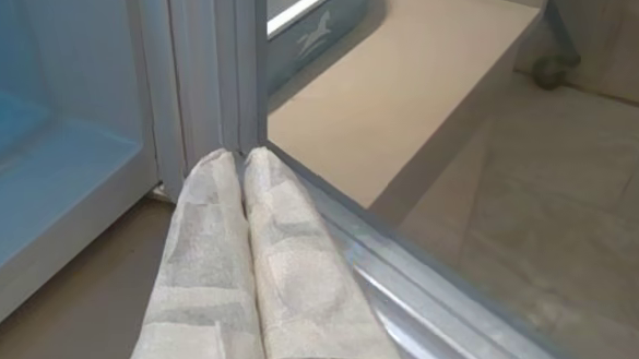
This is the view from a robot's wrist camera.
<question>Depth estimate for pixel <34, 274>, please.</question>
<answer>40.2 cm</answer>
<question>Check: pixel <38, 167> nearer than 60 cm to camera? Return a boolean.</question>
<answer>true</answer>
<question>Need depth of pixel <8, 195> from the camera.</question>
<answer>42.3 cm</answer>
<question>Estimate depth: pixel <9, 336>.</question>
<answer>40.0 cm</answer>
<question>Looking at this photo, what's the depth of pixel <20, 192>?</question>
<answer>42.6 cm</answer>
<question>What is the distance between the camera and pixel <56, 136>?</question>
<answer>45.4 cm</answer>
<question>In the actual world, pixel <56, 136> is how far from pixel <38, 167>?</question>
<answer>2.5 cm</answer>
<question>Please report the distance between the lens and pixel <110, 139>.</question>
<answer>42.7 cm</answer>
